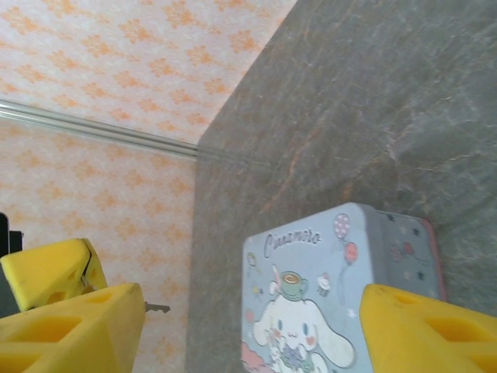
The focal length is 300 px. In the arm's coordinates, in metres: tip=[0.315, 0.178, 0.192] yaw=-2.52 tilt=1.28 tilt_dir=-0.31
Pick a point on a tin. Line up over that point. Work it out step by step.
Tin: at (311, 295)
Spot straight below the gripper: right of the image
Error right in the image ≈ -0.103 m
Error up in the image ≈ 0.010 m
Image right, in the arm's axes = (cos(yaw), sin(yaw)) = (cos(-2.52), sin(-2.52)) = (-0.813, -0.582)
Image up, in the arm's axes = (-sin(yaw), cos(yaw)) = (0.582, -0.813)
Move = error right × image right + error up × image up = -0.103 × (-0.813, -0.582) + 0.010 × (0.582, -0.813) = (0.090, 0.052) m
New position = tip + move = (0.315, 0.178) + (0.090, 0.052) = (0.405, 0.230) m
Distance to move = √(0.090² + 0.052²) = 0.104 m
Lined up before moving (within 0.02 m)? 0.104 ≥ 0.02, so no
